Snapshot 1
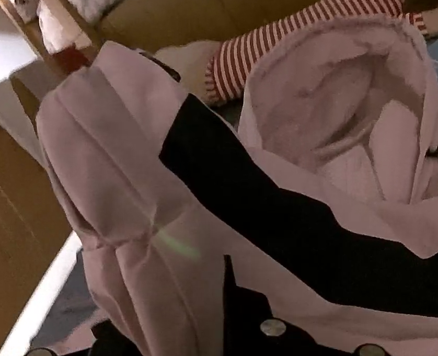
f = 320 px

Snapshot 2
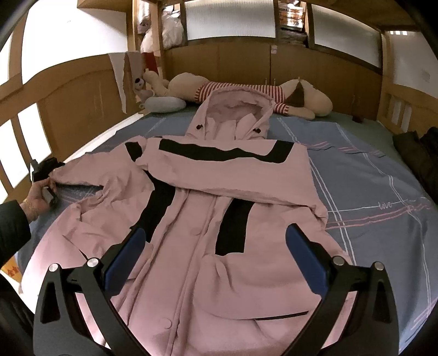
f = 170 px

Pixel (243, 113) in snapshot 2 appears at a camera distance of 66.6 cm.
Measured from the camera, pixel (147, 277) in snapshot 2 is 18.6 cm away.
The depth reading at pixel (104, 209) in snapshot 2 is 26.8 cm.
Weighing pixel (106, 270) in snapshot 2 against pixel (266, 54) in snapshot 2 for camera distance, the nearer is pixel (106, 270) in snapshot 2.
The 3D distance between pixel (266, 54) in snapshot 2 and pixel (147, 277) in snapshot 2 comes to 135.6 cm.
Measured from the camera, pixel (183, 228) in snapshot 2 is 25.9 cm away.
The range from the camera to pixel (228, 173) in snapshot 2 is 33.1 cm.
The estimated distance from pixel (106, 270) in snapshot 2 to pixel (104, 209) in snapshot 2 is 26.5 cm.
